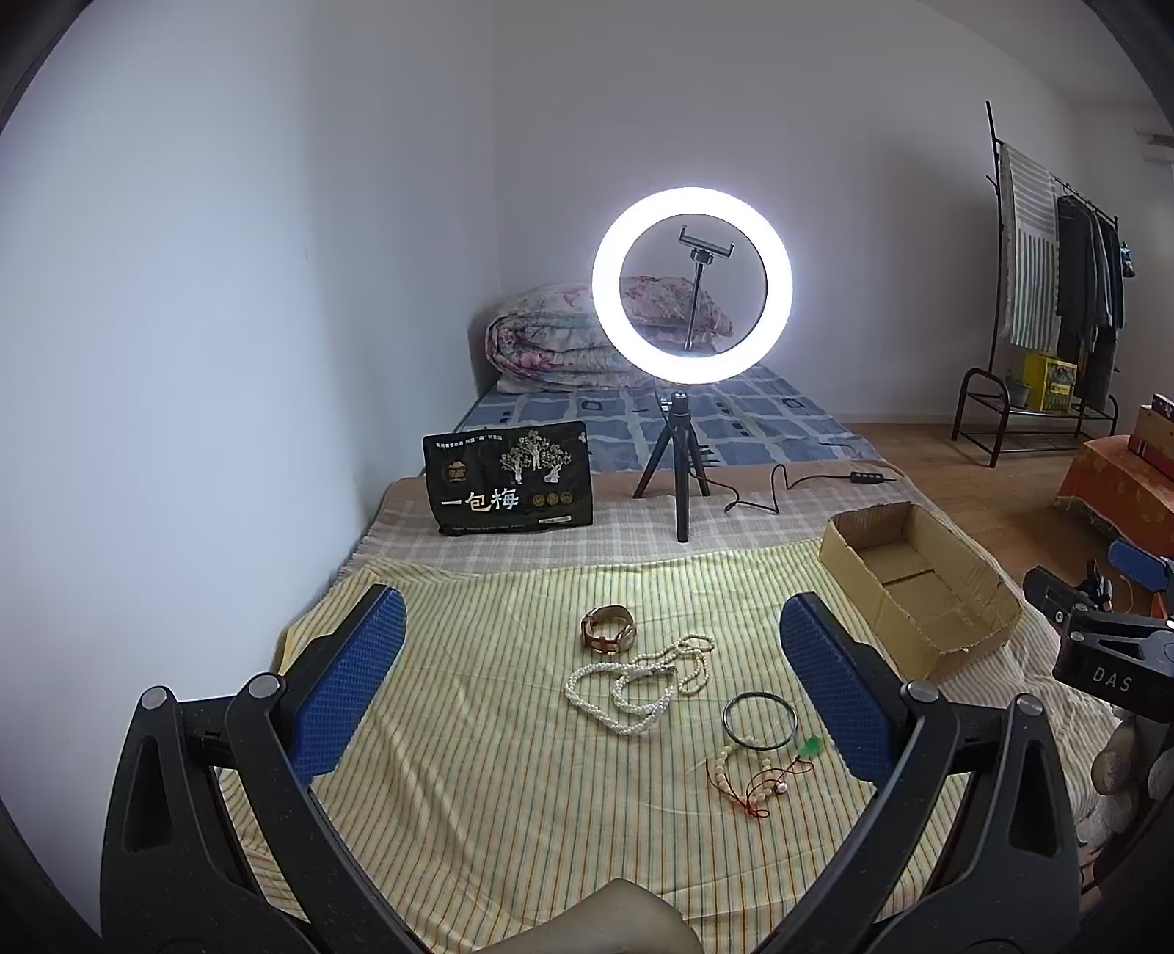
To help someone find the green pendant, should I tell them to look left of the brown-strap watch in the image?
(A) no (B) yes
(A) no
Suppose the brown-strap watch slid a tiny bit left within the picture. Would its on-screen distance from the green pendant grow?
(A) no (B) yes
(B) yes
If the two objects were actually the same size, which would look bigger in the image, the green pendant or the brown-strap watch?
(A) the green pendant (B) the brown-strap watch
(A) the green pendant
First claim: the green pendant is not nearer the camera than the brown-strap watch. Second claim: the brown-strap watch is not nearer the camera than the green pendant. Which is accurate, the first claim or the second claim?
(A) the first claim (B) the second claim
(B) the second claim
